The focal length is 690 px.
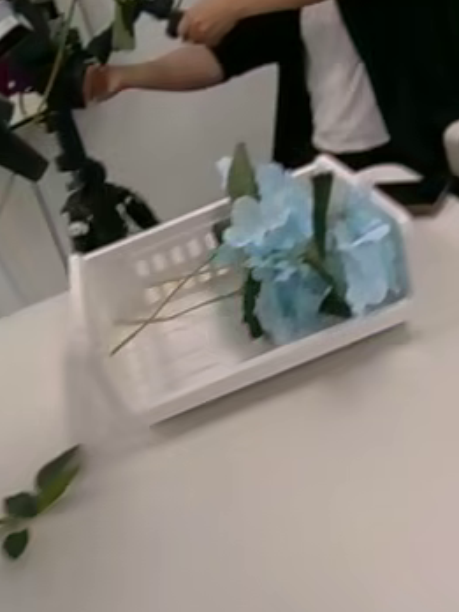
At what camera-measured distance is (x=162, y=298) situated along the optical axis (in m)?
0.94

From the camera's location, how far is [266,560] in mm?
558

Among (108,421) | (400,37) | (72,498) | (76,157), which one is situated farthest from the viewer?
(400,37)

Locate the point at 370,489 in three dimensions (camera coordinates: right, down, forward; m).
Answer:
(0.121, 0.159, 0.588)

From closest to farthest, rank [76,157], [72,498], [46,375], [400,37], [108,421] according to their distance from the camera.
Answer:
[72,498], [108,421], [46,375], [76,157], [400,37]

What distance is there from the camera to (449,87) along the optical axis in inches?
51.65

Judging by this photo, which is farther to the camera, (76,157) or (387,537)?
(76,157)

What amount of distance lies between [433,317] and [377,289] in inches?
4.09

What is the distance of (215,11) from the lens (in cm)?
123.9

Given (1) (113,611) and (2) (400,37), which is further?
(2) (400,37)

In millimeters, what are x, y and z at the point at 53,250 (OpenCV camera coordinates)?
(-636, -198, 2513)

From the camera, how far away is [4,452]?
79.4cm

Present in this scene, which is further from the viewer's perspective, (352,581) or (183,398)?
(183,398)

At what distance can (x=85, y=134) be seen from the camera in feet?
8.03

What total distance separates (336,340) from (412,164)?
28.76 inches

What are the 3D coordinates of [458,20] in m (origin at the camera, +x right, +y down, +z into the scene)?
(0.418, -0.522, 1.293)

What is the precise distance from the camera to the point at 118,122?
8.038ft

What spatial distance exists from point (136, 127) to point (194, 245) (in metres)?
1.66

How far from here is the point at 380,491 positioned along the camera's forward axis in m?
0.58

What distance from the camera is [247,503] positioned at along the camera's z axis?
2.023 feet

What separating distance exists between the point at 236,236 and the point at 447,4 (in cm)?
75.0

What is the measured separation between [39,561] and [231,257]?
39.8 cm

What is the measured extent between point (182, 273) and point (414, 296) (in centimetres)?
33.6
